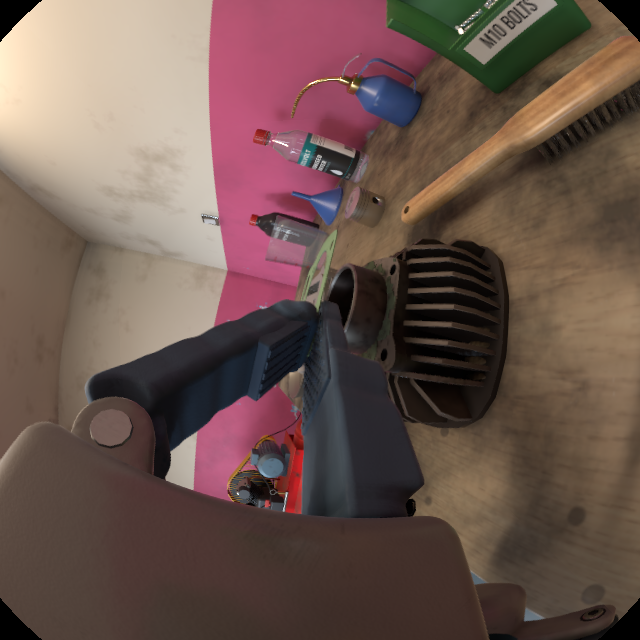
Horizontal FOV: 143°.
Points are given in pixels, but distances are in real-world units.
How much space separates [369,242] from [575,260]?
0.317 m

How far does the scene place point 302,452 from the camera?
50.96 inches

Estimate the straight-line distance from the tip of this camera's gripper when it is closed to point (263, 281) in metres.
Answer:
1.910

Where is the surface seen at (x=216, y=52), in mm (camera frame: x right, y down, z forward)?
(-205, -530, 274)

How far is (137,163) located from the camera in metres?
0.630

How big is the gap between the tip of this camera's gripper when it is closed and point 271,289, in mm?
1901

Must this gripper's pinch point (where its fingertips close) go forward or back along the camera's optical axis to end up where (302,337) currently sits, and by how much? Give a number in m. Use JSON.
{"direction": "back", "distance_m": 0.032}

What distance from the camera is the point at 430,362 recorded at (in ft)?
0.436

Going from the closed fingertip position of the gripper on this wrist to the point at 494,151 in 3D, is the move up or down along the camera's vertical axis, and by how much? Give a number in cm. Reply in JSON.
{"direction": "up", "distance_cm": 11.5}

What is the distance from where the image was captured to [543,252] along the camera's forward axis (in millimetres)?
113

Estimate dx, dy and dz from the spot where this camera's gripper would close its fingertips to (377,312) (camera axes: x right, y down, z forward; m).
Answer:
(0.040, -0.007, 0.011)

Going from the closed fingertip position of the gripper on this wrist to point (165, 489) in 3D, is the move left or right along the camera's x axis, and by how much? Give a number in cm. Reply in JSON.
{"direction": "left", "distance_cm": 1.7}

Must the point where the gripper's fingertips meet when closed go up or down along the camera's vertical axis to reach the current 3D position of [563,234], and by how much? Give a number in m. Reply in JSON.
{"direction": "up", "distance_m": 0.054}

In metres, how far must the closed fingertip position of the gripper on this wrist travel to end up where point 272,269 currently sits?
1.632

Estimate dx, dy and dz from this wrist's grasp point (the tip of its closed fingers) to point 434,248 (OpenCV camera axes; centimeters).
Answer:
(7.7, -4.8, 0.2)

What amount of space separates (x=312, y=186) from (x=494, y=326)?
75.6 centimetres

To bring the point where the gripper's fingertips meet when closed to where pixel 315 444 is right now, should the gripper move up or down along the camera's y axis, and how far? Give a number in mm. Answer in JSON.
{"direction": "down", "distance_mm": 36}

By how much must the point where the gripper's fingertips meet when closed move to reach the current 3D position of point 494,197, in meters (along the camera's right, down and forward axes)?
(0.145, -0.101, 0.011)

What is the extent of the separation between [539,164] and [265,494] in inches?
69.35

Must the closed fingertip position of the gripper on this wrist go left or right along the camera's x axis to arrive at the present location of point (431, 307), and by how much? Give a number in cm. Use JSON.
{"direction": "right", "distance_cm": 6.9}
